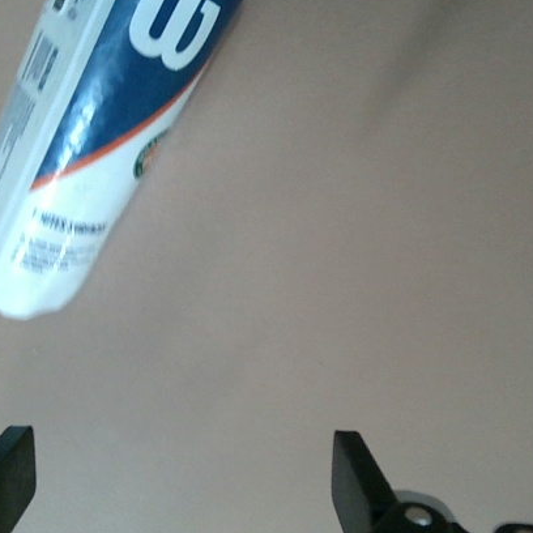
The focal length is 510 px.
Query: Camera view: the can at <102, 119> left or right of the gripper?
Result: left
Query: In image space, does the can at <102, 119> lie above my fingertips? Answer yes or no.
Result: Yes.
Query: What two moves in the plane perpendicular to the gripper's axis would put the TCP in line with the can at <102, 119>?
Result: Left 38 mm / up 120 mm.
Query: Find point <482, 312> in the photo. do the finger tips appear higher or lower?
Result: Lower.
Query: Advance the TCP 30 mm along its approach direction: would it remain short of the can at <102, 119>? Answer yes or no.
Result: Yes.
